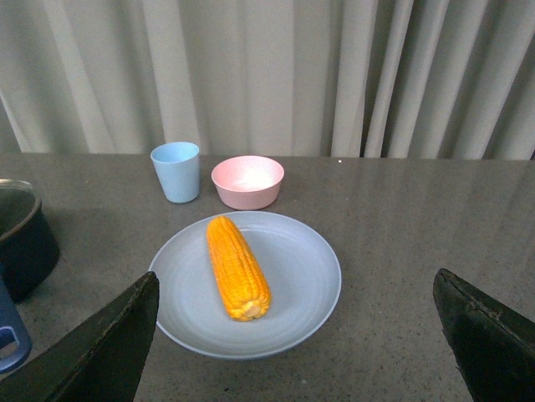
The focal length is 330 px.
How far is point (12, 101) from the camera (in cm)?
66.1
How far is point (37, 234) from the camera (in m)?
0.403
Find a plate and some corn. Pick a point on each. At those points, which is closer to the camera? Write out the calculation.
Plate: at (298, 261), depth ≈ 43.3 cm
Corn: at (242, 285), depth ≈ 34.7 cm
Depths: 34.7 < 43.3
Answer: corn
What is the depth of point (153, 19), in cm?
55.6
